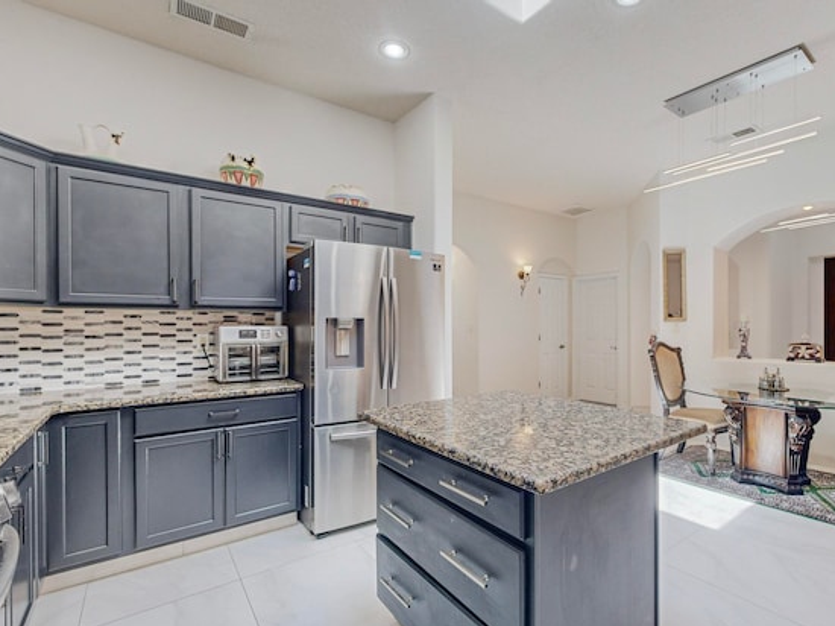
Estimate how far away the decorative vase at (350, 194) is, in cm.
320.1
